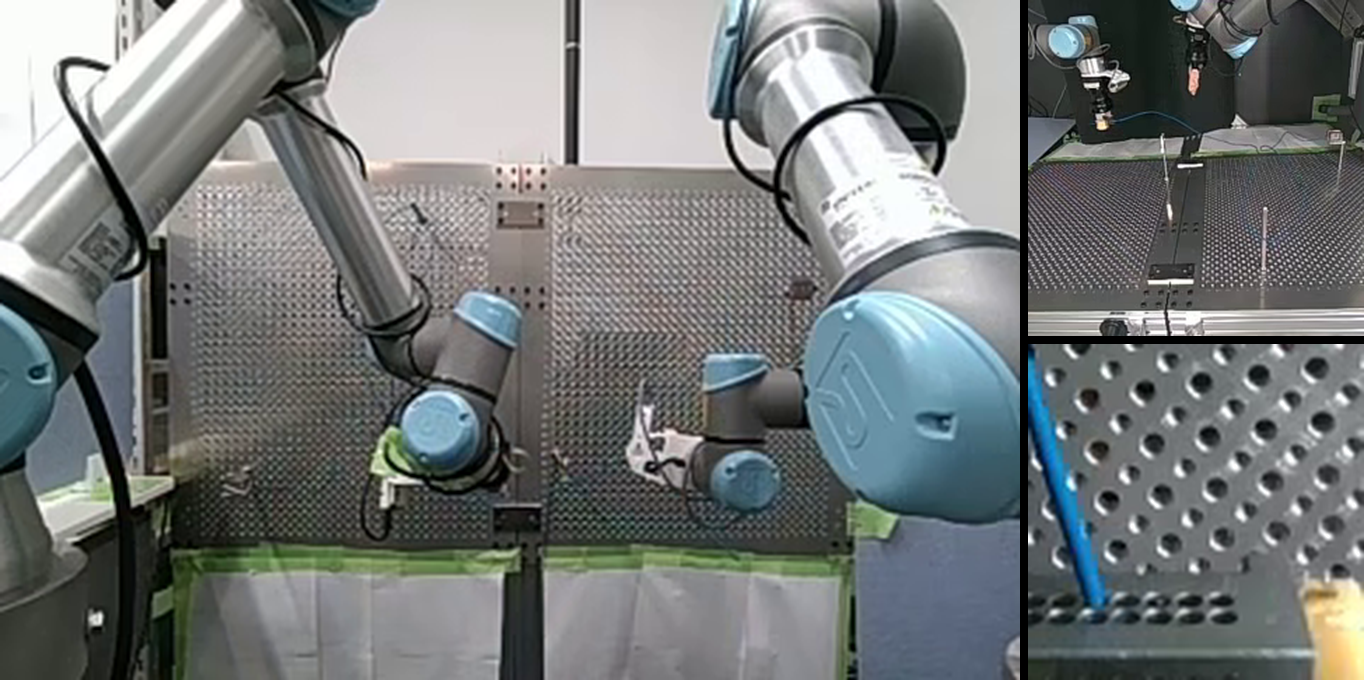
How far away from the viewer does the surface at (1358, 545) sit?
397mm.
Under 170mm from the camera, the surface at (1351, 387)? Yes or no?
No.
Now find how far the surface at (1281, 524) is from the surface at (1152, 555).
50mm.
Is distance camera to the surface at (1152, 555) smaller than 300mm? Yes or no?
No.
